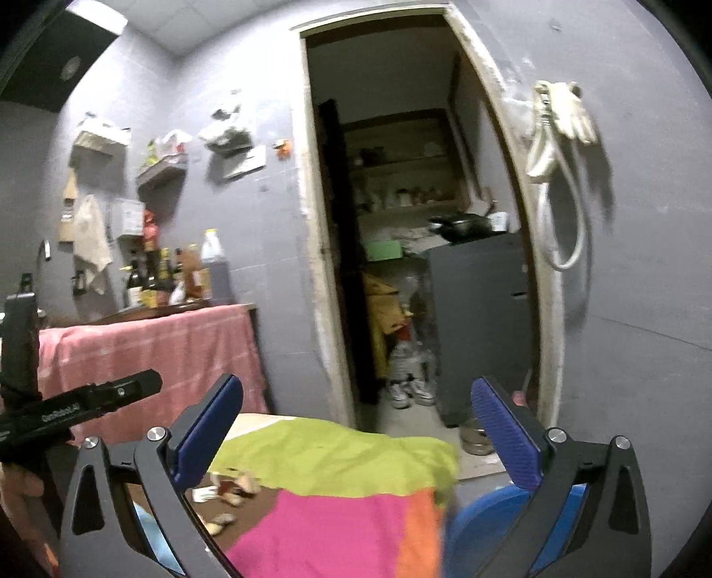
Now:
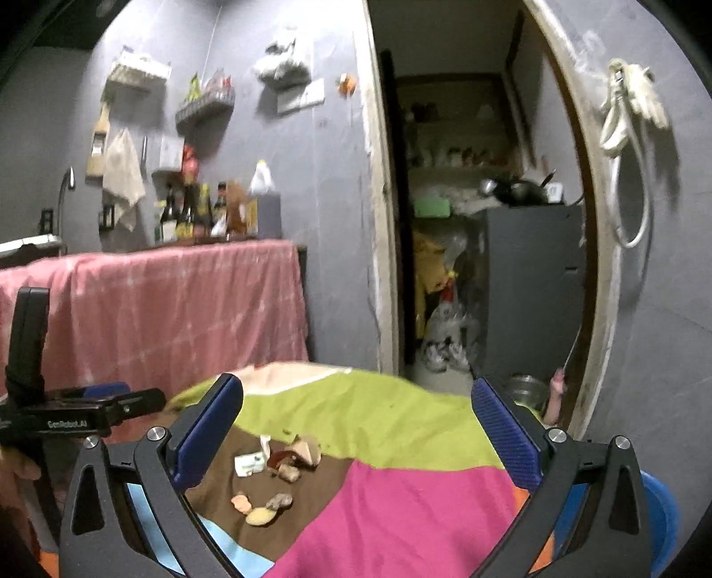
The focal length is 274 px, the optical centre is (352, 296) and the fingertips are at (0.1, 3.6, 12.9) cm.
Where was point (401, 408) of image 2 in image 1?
[329, 447]
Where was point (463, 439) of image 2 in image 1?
[371, 472]
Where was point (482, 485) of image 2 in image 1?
[379, 509]
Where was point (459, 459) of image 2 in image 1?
[365, 488]
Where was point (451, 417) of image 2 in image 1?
[366, 454]
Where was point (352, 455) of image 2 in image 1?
[282, 485]
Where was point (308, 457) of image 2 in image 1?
[247, 488]
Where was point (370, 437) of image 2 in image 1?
[299, 471]
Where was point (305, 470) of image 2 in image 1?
[245, 497]
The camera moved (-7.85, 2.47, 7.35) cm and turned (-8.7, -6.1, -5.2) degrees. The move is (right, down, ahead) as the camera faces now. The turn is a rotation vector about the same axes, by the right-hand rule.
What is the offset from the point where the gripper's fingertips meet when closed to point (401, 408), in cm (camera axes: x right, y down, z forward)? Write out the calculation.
Match in image 1: (329, 447)
Lens distortion: too large to triangulate
Estimated depth: about 33.8 cm
Right of the camera: about 6.4 cm
Down from the camera: about 14.8 cm
From the fingertips = (right, down, depth) - fingertips = (6.4, 14.8, 33.8) - (0.1, 3.6, 12.9) = (6.3, 11.2, 20.9) cm
Between the fingers? no
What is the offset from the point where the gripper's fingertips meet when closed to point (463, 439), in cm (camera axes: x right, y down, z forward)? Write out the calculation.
Match in image 1: (371, 472)
Lens distortion: too large to triangulate
Estimated depth: about 24.3 cm
Right of the camera: about 11.6 cm
Down from the camera: about 15.1 cm
From the fingertips = (right, down, depth) - fingertips = (11.6, 15.1, 24.3) - (0.1, 3.6, 12.9) = (11.5, 11.5, 11.4) cm
Between the fingers? no
